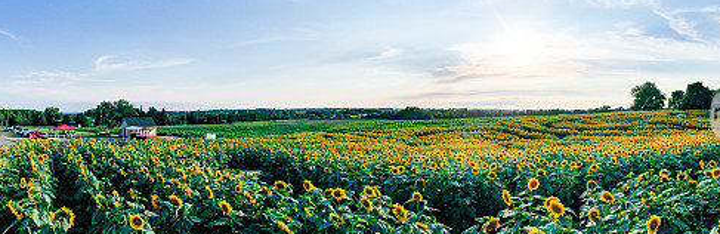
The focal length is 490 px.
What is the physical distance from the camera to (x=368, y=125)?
1635 inches

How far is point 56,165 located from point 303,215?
8.56 meters

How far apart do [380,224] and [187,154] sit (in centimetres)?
912

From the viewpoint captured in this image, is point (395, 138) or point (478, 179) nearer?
point (478, 179)

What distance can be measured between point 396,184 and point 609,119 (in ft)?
137

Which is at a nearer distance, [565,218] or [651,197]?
[565,218]

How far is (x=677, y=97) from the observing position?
71.1 m

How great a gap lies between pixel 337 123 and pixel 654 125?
28.3m

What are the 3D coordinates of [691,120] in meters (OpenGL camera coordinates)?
(29.48, -0.35, -39.11)

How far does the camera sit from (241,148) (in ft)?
47.6

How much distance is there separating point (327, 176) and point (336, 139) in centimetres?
1063

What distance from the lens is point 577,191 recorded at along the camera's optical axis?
23.2ft

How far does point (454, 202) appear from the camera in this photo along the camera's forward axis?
22.3ft

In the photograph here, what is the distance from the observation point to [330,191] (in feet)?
15.9

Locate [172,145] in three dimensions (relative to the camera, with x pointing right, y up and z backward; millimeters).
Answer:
(-5064, -804, -14760)

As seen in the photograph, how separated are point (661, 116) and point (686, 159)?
142 ft

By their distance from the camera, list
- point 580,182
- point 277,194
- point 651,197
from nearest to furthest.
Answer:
point 651,197 → point 277,194 → point 580,182

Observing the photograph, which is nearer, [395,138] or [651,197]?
[651,197]

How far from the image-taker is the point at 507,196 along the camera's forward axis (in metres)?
4.68

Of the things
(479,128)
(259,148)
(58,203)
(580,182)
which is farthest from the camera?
(479,128)

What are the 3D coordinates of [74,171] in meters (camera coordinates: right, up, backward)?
(-4.88, -0.95, -9.61)

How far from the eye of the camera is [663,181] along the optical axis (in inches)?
227

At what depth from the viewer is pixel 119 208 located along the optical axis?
515cm
